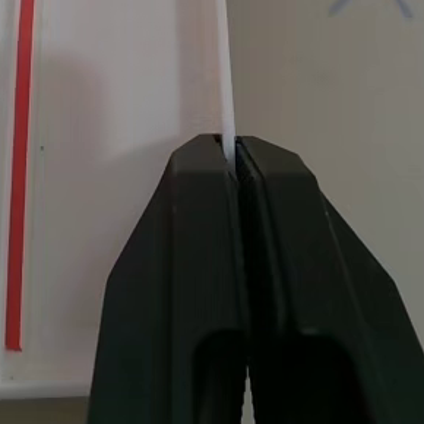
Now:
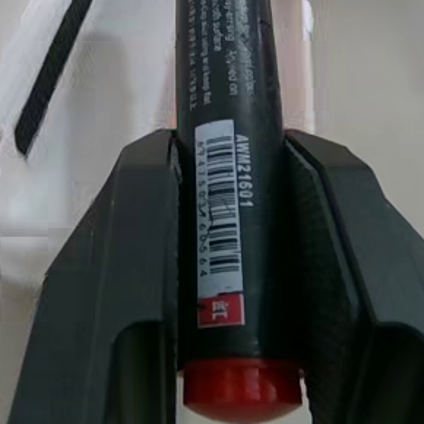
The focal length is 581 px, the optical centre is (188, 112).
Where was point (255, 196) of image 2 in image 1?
moved
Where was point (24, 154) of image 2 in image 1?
moved
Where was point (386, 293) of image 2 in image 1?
on the gripper
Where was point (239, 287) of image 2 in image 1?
moved
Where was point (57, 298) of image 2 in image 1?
on the gripper
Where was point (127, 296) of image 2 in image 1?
on the gripper
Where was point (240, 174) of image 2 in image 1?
moved
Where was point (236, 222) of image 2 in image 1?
moved
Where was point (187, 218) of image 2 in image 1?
on the gripper
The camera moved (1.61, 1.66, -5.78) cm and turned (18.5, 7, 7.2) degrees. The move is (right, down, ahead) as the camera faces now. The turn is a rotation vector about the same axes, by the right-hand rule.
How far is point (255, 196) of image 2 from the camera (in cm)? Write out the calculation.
Same point in image 1: it moved, so can't triangulate
Depth by eye ≈ 8.0 cm
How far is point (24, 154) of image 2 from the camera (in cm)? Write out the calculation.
Same point in image 1: it moved, so can't triangulate
Depth by eye ≈ 17.2 cm
